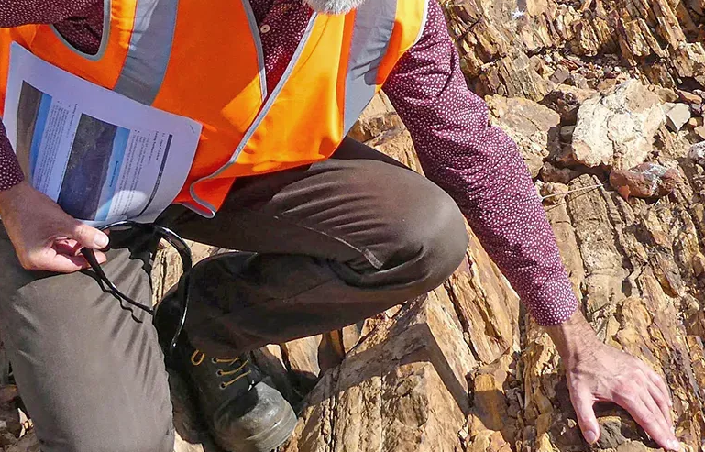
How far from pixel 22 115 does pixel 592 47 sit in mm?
2548

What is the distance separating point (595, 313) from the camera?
2922mm

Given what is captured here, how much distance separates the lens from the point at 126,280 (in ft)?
9.16

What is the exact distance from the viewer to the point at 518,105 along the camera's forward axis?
3903 mm

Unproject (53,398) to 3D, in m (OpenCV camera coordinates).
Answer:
(-0.74, 0.43, 2.55)

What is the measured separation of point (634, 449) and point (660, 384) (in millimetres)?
196

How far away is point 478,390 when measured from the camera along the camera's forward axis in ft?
9.20

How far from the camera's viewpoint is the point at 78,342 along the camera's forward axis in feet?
8.53

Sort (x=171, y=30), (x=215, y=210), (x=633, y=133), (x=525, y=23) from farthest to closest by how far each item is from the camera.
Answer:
1. (x=525, y=23)
2. (x=633, y=133)
3. (x=215, y=210)
4. (x=171, y=30)

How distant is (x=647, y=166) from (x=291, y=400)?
5.12 feet

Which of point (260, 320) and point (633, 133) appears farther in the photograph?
point (633, 133)

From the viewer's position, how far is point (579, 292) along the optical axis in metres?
3.08

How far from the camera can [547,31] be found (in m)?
4.30

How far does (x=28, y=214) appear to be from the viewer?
2.56 meters

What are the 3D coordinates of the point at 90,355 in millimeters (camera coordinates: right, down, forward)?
(-662, 329, 2596)

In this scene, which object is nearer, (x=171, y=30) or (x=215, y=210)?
(x=171, y=30)

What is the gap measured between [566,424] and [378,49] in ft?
3.71

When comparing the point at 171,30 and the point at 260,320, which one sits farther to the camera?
the point at 260,320

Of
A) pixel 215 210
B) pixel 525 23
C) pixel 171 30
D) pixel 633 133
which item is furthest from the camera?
pixel 525 23

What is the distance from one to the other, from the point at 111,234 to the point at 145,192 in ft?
0.76

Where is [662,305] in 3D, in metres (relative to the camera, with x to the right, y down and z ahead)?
(0.97, 0.25, 2.92)

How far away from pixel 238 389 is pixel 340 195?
2.04ft

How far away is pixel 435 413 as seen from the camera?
2657mm
